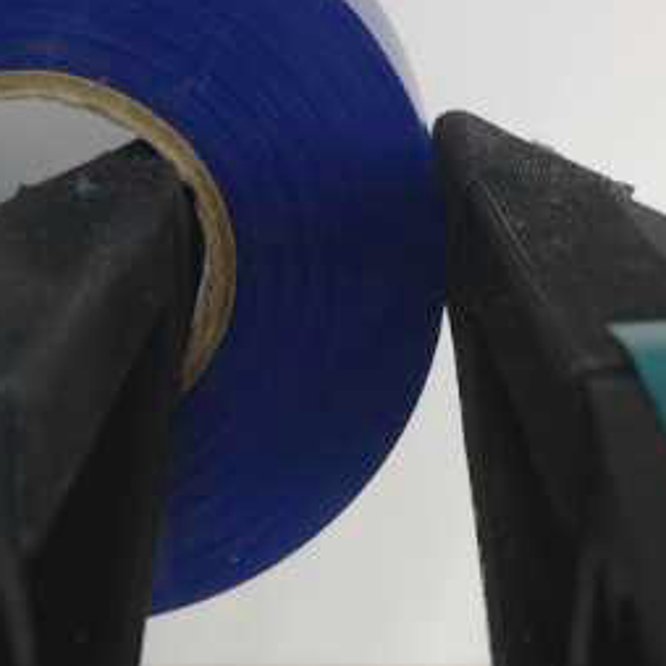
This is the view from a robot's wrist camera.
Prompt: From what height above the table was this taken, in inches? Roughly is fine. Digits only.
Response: 8

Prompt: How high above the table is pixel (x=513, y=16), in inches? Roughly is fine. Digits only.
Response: 0

